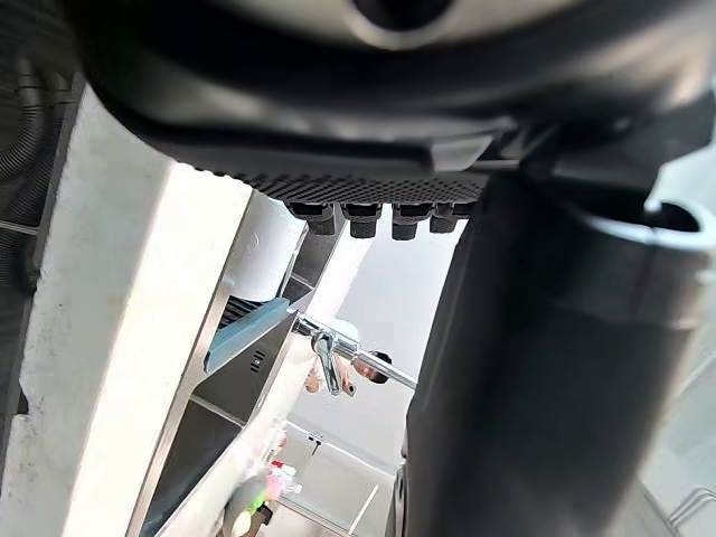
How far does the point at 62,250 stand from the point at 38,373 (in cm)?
9.1

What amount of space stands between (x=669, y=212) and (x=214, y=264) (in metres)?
0.249

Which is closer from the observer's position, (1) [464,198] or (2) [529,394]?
(2) [529,394]

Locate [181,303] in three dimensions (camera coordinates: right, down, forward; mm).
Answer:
(-139, 12, 240)

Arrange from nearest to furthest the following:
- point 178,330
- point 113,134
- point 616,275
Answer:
point 616,275 < point 113,134 < point 178,330

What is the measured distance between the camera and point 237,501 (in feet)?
2.773

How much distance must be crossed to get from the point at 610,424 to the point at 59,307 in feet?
0.909

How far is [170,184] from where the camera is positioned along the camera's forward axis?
0.182 metres

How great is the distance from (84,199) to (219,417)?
58.6 centimetres

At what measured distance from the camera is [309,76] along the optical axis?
0.142 ft

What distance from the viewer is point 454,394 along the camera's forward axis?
61 mm

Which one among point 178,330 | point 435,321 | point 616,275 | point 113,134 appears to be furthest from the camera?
point 178,330

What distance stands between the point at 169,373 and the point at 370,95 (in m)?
0.295

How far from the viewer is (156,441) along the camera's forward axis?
29.3cm

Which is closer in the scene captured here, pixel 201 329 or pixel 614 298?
pixel 614 298

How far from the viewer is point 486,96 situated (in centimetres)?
4.4

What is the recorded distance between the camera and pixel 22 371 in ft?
0.721

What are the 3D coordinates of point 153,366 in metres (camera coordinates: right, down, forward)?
(-0.164, 0.059, 0.248)

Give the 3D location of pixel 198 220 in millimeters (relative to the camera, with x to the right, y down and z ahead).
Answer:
(-107, -40, 203)

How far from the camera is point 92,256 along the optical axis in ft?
0.636

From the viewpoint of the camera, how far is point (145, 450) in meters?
0.286

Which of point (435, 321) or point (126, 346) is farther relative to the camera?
point (126, 346)

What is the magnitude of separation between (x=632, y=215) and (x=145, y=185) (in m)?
0.213
